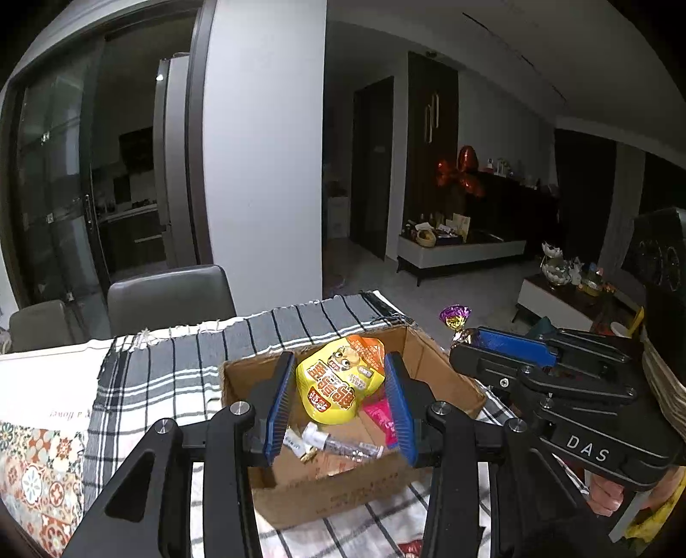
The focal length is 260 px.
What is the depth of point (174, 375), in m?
0.41
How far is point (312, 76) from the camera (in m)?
0.98
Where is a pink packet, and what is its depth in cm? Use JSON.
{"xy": [379, 418], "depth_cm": 32.8}
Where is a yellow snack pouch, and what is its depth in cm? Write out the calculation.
Pixel: (338, 388)
Opposite edges: (303, 407), (384, 349)
Span in the image = √((384 - 303)² + (407 - 349)²) = 100 px
Actual span ≈ 4.5 cm
Distance = focal length · actual span / span in the image = 260 · 4.5 / 100 = 11.7 cm
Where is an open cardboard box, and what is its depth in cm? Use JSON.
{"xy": [343, 485], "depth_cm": 16.7}
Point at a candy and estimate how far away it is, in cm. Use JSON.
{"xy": [455, 315], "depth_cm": 15.0}
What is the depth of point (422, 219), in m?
2.48
